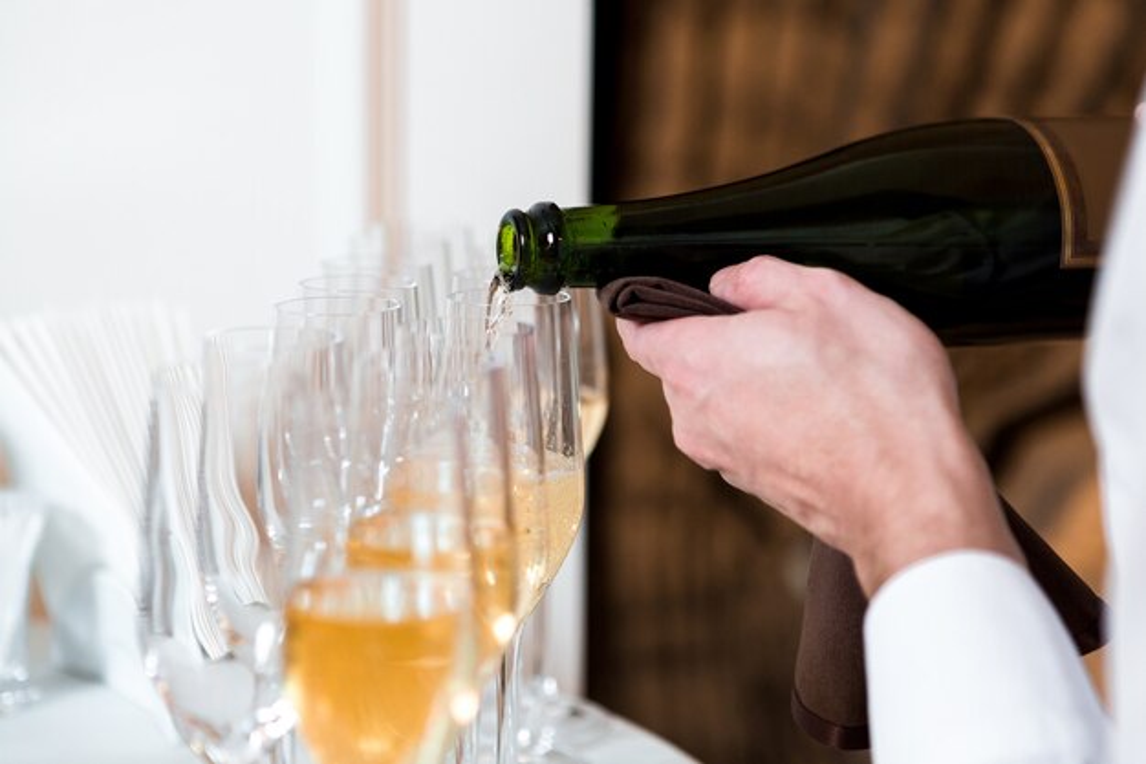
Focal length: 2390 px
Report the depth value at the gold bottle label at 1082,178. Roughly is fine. I'd say 88 cm.
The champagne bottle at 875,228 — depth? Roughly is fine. Roughly 91 cm.
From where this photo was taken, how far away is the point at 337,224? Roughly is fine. It's about 133 cm away.
